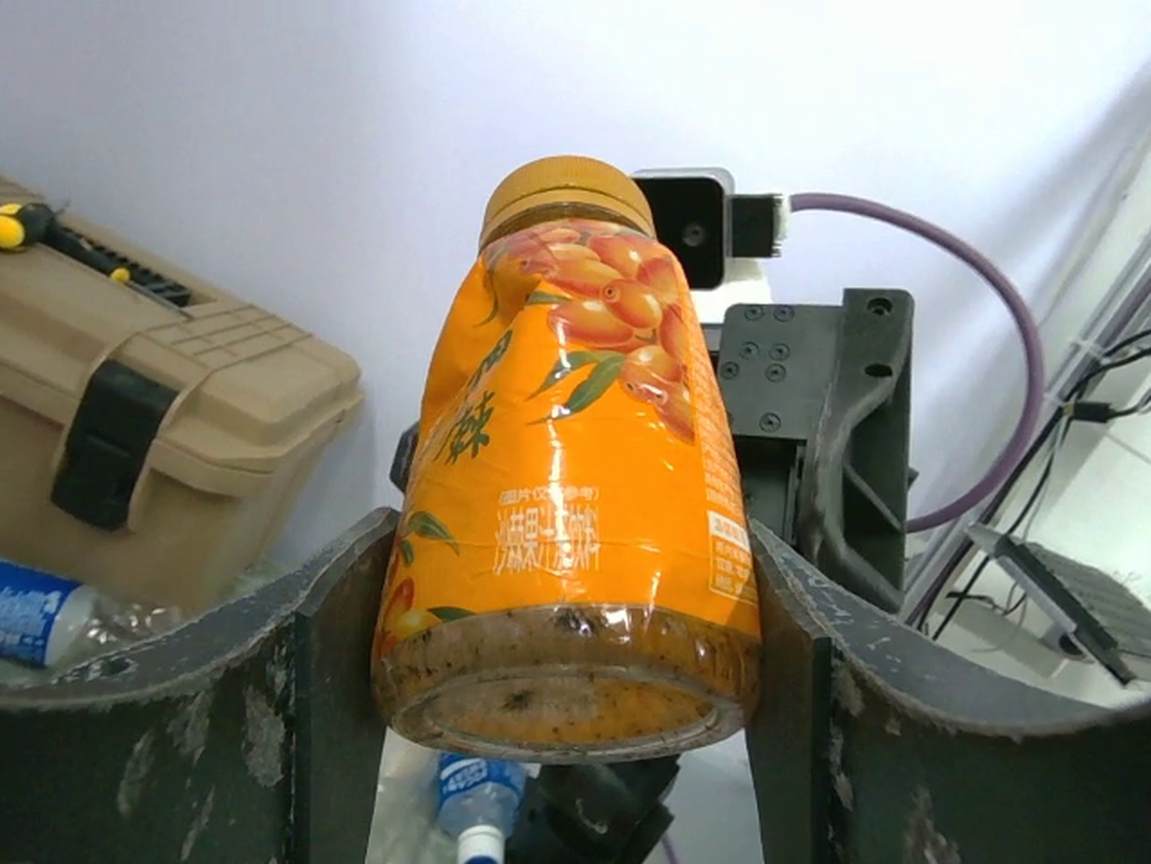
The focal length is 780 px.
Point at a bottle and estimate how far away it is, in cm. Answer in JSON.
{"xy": [563, 652], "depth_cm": 9.6}
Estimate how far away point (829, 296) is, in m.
0.749
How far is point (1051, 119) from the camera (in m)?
0.702
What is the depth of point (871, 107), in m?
0.695
